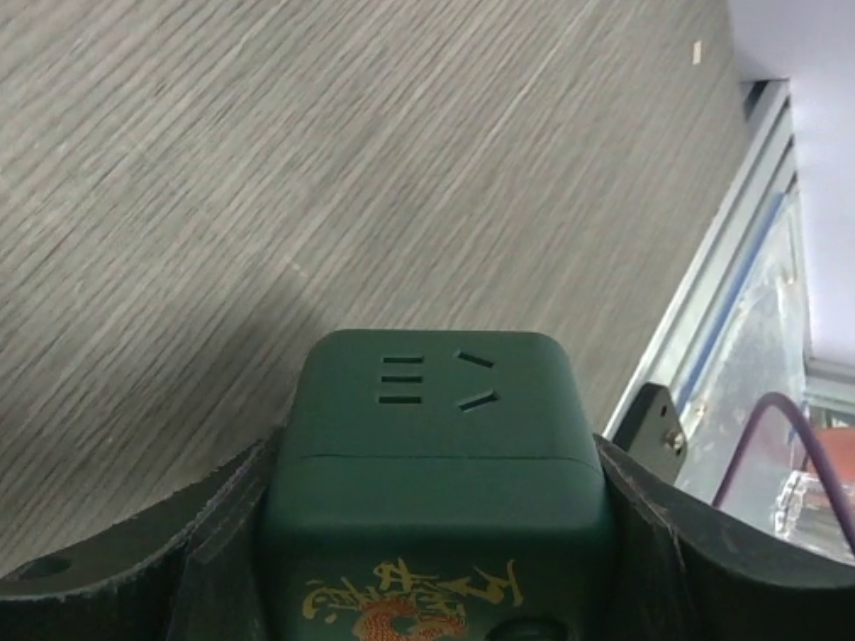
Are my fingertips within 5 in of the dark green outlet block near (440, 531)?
yes
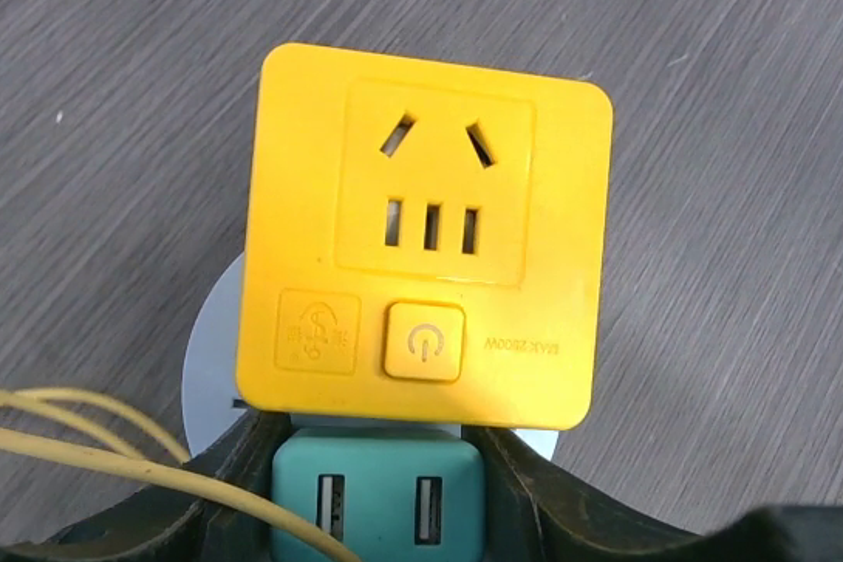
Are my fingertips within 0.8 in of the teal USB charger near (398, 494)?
no
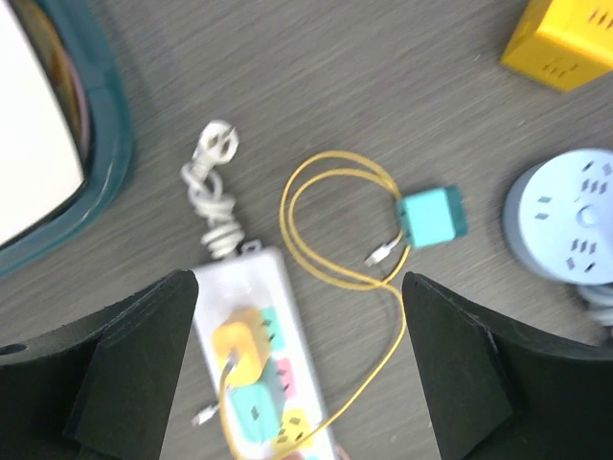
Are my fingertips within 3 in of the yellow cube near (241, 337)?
no
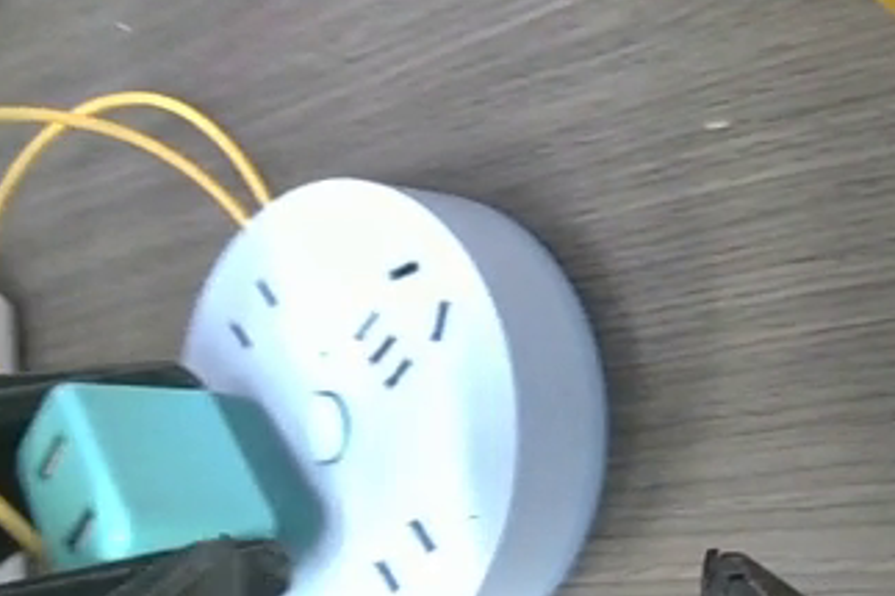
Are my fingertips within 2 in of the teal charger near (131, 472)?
no
